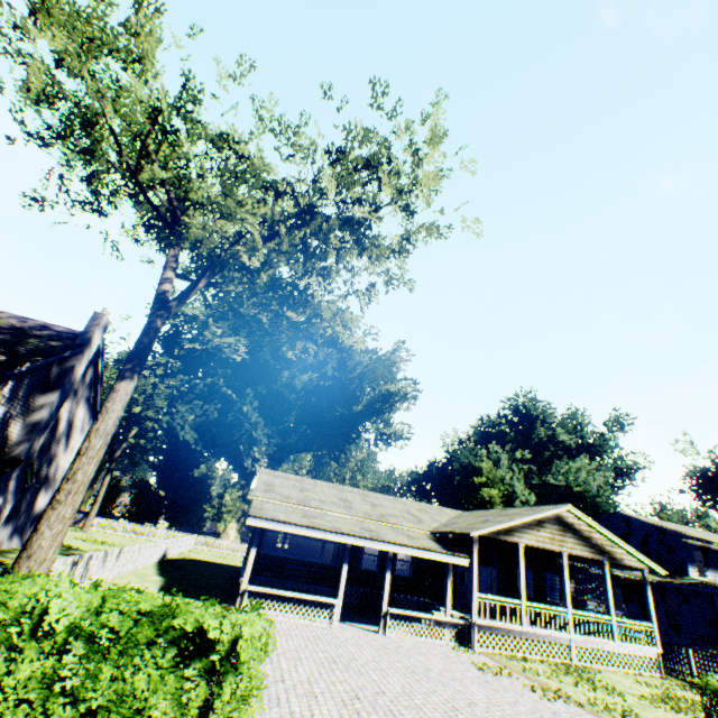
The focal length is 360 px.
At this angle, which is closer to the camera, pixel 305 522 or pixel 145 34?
pixel 145 34

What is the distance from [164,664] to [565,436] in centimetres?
5602

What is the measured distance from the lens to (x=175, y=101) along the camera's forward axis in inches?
494

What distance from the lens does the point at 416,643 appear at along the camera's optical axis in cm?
1451

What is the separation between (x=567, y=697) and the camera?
434 inches

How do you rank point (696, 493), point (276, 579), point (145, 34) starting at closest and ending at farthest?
point (145, 34) → point (276, 579) → point (696, 493)

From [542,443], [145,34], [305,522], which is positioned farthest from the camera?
[542,443]

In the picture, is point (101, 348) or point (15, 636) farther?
point (101, 348)

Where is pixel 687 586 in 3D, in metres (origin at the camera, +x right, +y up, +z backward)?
(21.89, -15.16, -23.95)

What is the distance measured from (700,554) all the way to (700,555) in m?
0.10

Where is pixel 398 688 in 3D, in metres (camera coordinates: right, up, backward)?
(1.03, -8.50, -9.27)

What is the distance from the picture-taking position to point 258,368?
45938mm

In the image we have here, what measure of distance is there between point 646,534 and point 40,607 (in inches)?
1663

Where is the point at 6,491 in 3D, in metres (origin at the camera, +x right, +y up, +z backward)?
(-16.00, -6.03, -16.28)

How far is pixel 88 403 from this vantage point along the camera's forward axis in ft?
72.9

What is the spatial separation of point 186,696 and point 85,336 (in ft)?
66.0

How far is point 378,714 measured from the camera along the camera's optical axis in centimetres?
759

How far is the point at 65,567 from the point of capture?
1098 centimetres

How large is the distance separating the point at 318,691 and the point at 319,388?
44.8 meters

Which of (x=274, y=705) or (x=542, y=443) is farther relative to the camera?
(x=542, y=443)

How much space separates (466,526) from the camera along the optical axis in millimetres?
18562

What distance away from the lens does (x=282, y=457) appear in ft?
180

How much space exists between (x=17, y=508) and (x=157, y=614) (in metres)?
20.0
